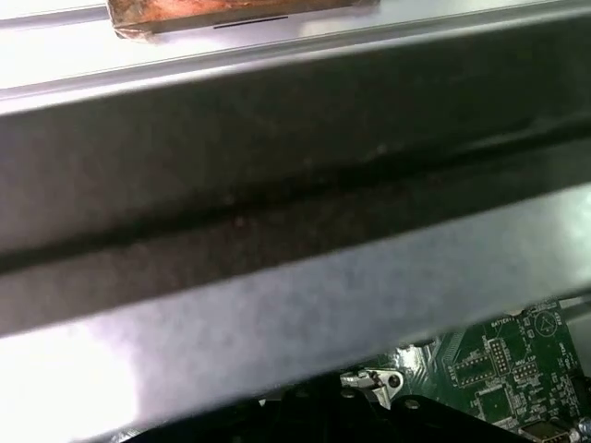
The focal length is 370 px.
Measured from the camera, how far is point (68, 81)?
0.630ft

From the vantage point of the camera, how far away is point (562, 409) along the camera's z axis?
0.578ft

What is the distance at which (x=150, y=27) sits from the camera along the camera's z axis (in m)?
0.197

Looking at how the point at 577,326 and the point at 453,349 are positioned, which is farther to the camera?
the point at 577,326

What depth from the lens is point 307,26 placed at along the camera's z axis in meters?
0.214

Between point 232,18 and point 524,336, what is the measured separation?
0.229 metres

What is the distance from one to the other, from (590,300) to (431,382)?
0.366ft

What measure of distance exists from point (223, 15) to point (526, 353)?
0.780ft

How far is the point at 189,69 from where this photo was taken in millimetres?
202

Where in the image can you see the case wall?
(295, 185)

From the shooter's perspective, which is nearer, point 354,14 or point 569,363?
point 569,363

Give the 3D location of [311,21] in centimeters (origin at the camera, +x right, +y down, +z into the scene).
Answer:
(1.1, -12.0, 21.4)

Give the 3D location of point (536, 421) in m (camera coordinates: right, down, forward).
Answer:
(0.116, 0.094, 0.173)

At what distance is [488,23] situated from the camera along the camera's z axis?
0.751 feet

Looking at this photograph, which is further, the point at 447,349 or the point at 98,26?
the point at 98,26

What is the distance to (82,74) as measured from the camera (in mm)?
193

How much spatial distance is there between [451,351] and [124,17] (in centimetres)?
23.8

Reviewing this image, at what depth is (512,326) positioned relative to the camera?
0.180 m
